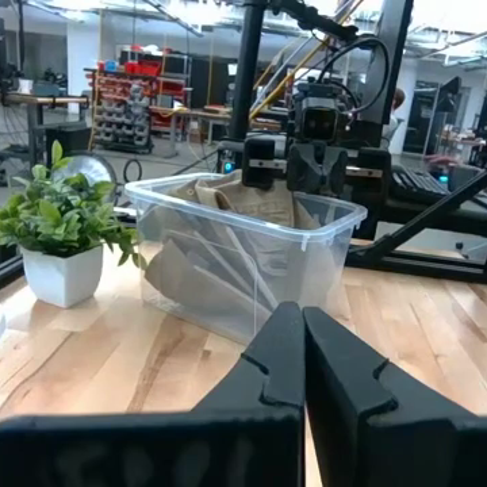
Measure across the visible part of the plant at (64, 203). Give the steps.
Real size ≈ 9.9 cm
Endpoints: (54, 254), (70, 176)
Apparent size = √((70 − 54)² + (254 − 176)²) = 80 px
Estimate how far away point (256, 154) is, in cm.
56.6
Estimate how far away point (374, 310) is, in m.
0.730
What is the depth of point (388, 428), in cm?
5.3
